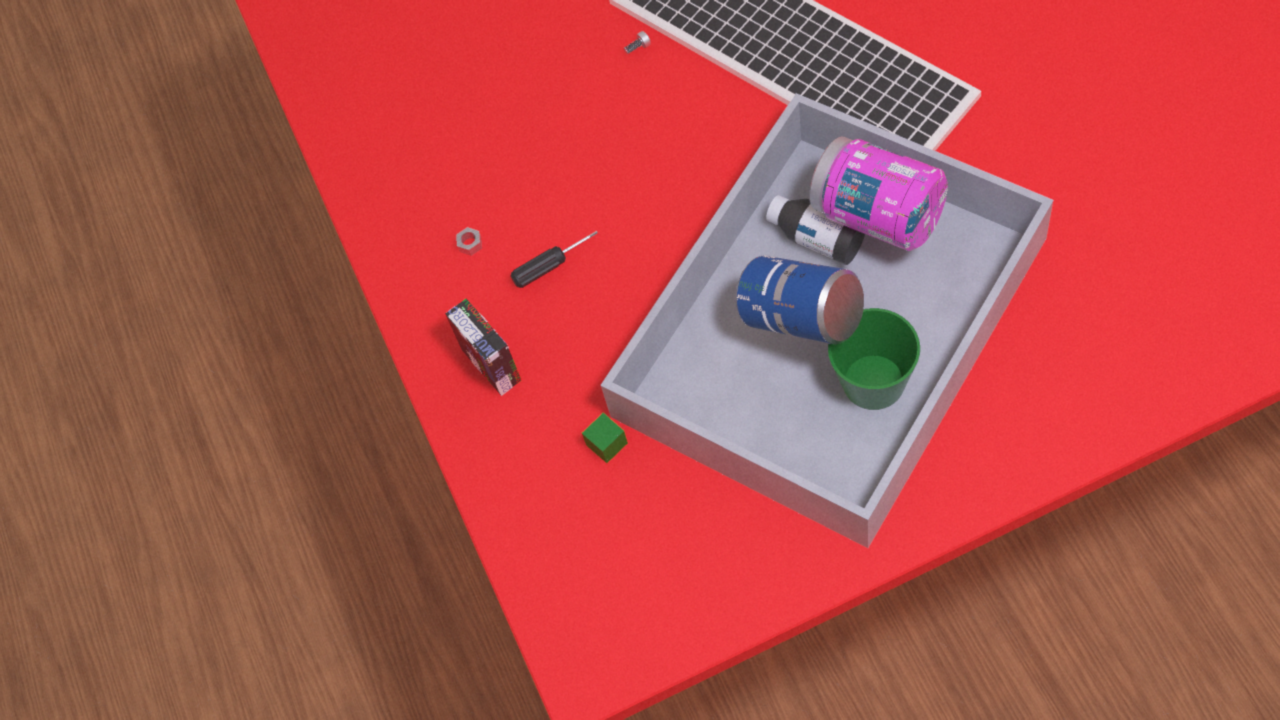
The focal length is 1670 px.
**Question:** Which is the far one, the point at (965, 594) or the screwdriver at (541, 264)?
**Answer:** The point at (965, 594).

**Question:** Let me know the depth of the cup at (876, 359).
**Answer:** 1.72 meters.

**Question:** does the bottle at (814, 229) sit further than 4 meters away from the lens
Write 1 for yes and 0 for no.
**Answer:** 0

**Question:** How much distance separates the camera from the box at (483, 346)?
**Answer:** 1.70 meters.

